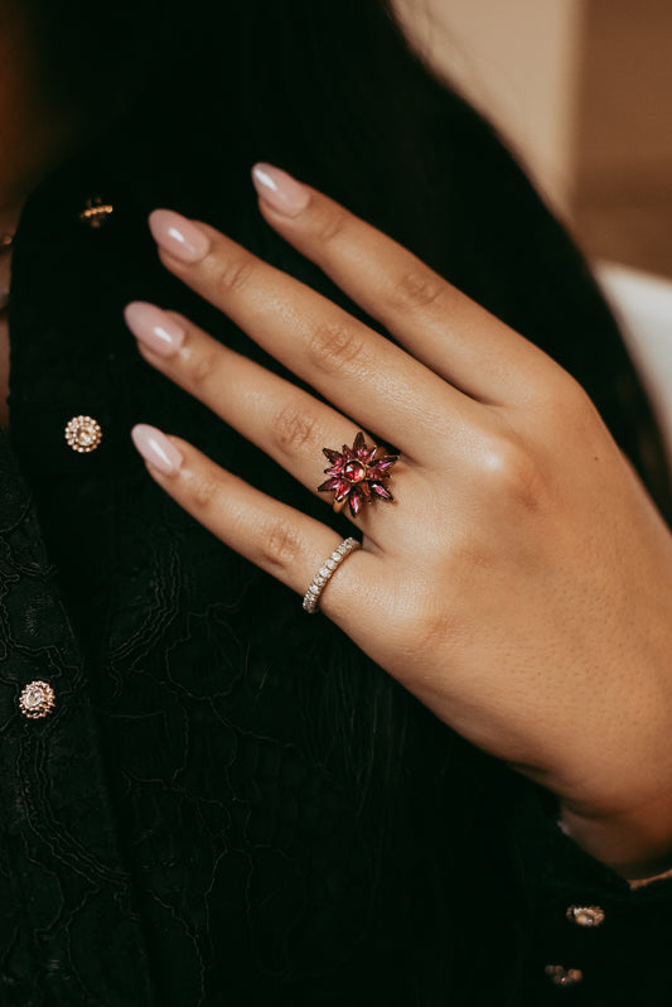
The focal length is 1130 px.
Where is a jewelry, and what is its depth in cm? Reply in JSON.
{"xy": [357, 475], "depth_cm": 25.5}
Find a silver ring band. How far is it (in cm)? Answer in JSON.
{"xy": [328, 573], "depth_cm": 25.6}
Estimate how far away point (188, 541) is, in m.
0.27
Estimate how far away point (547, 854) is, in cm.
28.6
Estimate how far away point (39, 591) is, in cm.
24.5
